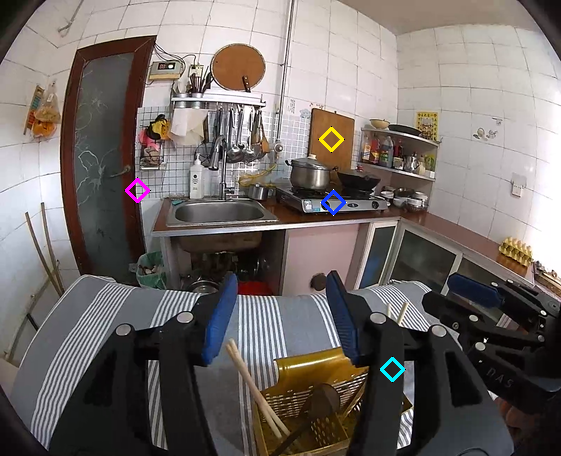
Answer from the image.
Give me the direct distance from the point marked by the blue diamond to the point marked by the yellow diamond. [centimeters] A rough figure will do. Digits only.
69
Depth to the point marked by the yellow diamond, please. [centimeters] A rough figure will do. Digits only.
160
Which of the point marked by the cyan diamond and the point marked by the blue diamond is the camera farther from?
point marked by the blue diamond
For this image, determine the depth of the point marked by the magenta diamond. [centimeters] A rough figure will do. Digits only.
118
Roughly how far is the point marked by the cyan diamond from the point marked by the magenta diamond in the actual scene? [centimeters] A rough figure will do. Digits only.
151
